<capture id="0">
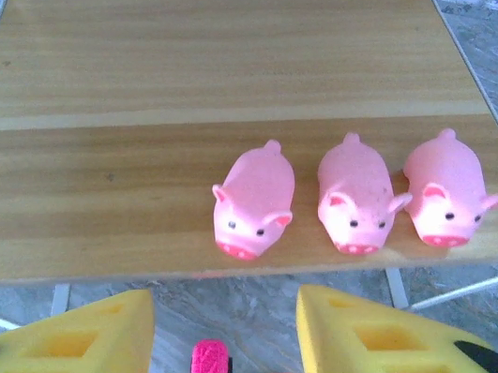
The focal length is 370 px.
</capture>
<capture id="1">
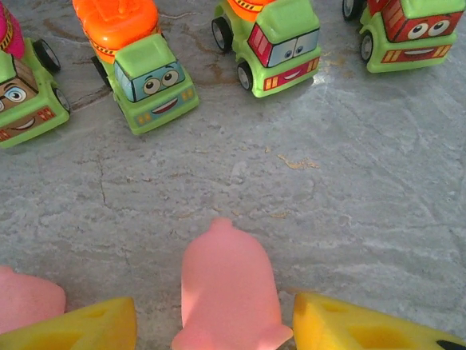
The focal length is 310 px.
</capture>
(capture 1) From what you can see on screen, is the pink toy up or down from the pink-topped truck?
down

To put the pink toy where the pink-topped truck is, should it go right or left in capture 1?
left

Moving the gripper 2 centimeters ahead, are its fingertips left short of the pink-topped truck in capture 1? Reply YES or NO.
YES

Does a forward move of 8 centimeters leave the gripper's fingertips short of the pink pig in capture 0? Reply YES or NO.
NO

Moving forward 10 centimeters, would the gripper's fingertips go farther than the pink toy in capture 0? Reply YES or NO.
YES

